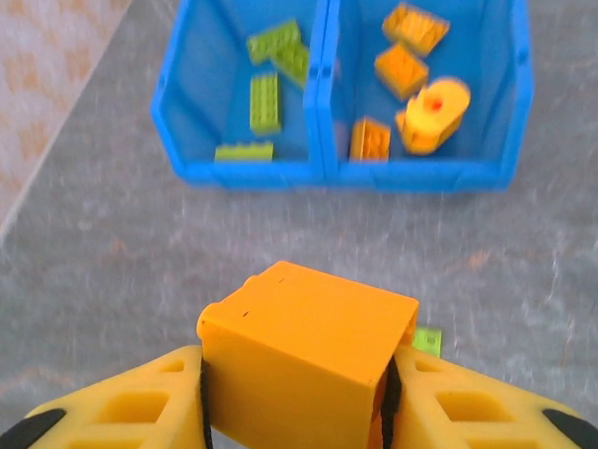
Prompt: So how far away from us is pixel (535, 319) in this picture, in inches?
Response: 12.3 in.

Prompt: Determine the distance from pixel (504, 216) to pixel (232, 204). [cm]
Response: 26.9 cm.

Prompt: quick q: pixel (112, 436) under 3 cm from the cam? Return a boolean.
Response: False

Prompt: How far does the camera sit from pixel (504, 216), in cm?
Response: 34.5 cm.

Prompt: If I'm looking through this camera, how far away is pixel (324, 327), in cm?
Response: 8.0 cm.

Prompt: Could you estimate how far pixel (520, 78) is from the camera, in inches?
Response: 10.3 in.

